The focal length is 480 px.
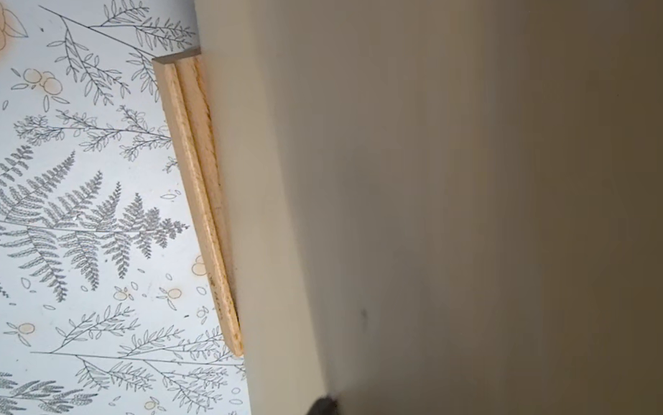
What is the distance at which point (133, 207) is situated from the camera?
366 mm

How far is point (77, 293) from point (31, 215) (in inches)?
2.40

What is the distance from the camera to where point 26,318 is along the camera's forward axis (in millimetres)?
386

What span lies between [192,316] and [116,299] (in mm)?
53

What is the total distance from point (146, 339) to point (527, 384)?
38.0 centimetres

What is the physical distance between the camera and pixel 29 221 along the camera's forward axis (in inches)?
14.01

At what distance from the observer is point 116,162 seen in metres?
0.35

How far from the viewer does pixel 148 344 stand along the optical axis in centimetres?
41.8

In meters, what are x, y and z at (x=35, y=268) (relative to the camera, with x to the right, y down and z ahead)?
(-0.185, 0.033, 0.371)

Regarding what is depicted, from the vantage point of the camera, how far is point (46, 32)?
0.31 metres

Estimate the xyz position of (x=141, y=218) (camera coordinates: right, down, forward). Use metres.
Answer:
(-0.124, 0.004, 0.371)

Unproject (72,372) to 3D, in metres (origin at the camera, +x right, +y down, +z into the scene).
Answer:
(-0.178, 0.107, 0.414)

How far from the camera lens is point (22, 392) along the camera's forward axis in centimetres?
41.2

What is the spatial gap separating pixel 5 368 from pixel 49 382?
0.03m

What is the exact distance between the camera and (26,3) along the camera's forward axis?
299mm

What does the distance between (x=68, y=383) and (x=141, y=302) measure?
0.08m

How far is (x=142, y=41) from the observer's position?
319 millimetres
